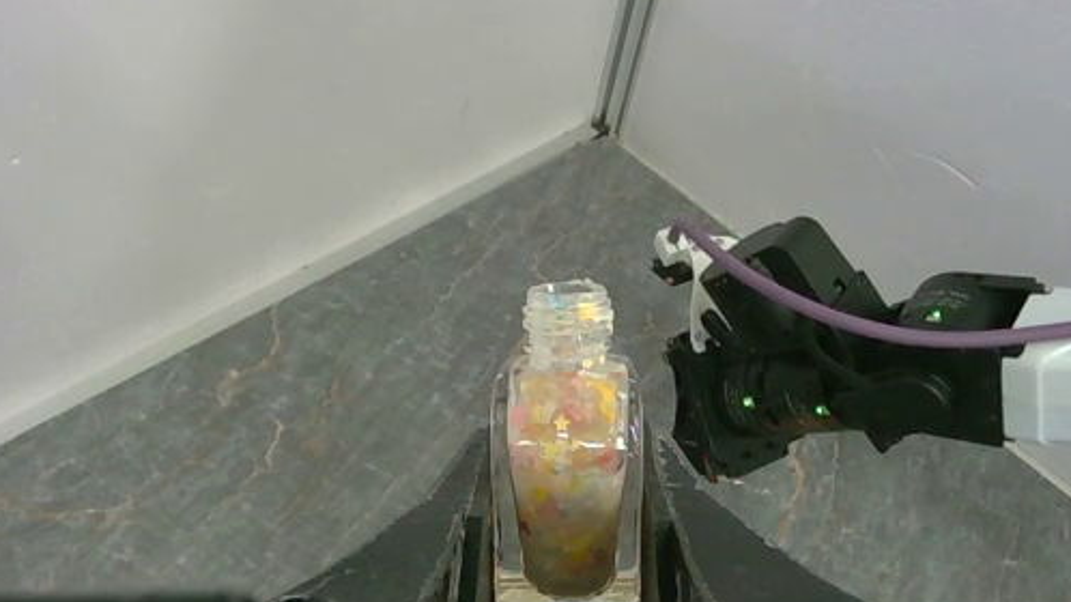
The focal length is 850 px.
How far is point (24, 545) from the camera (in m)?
0.561
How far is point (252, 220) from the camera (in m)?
0.687
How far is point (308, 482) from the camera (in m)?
0.627
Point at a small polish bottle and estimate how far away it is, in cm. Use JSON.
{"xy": [564, 403], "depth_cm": 11.2}
